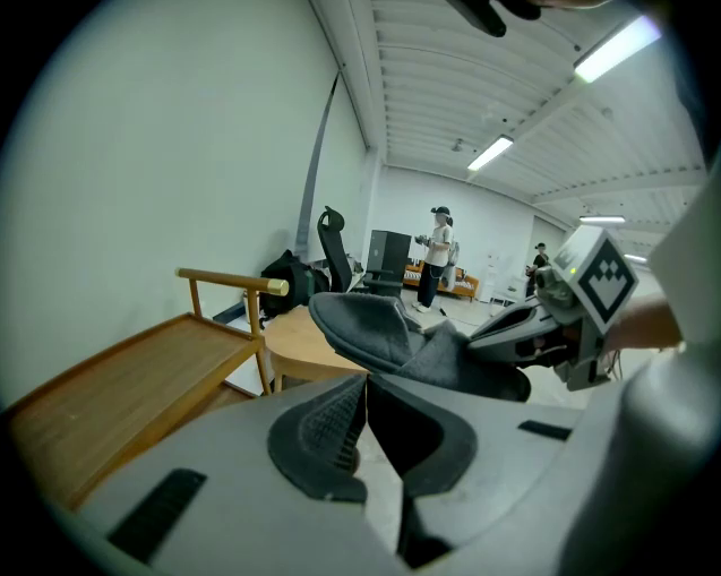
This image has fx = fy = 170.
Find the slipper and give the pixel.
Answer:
(378, 332)
